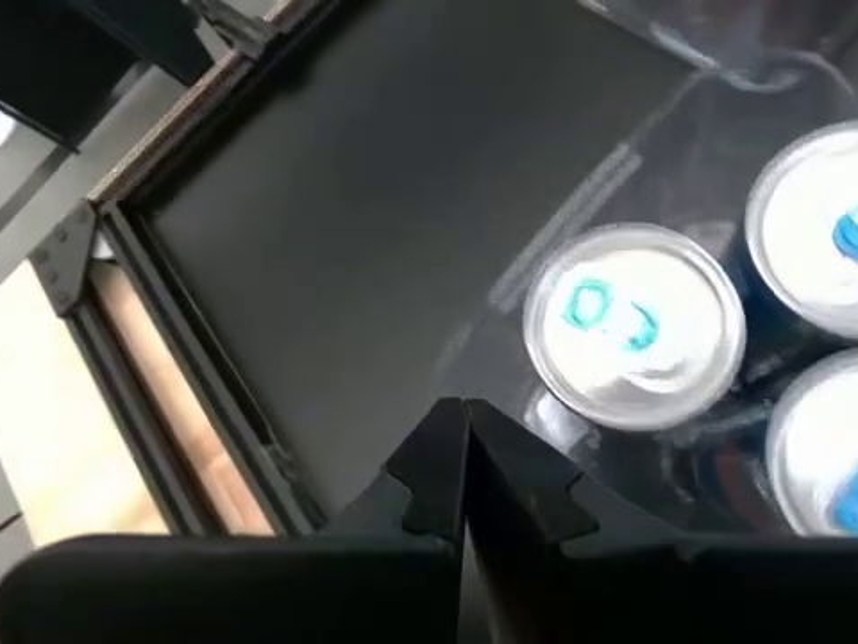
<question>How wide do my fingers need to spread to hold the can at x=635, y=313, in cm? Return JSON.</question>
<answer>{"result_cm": 5}</answer>
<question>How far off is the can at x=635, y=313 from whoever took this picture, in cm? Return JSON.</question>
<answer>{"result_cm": 15}</answer>
